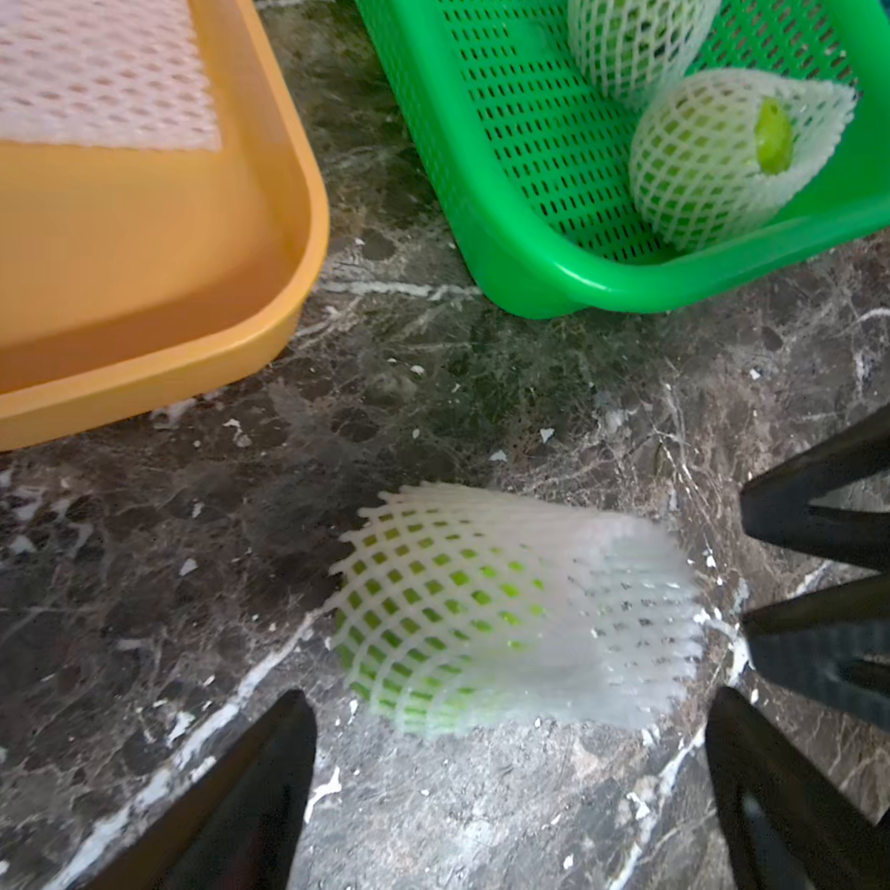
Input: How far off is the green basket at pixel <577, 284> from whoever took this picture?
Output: 6.3 inches.
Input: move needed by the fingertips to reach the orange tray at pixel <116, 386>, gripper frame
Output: Left 4.2 inches; up 1.4 inches; forward 2.6 inches.
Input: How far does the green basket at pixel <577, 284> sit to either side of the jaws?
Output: Right 0.9 inches.
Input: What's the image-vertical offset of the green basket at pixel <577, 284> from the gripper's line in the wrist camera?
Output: Up 2.2 inches.
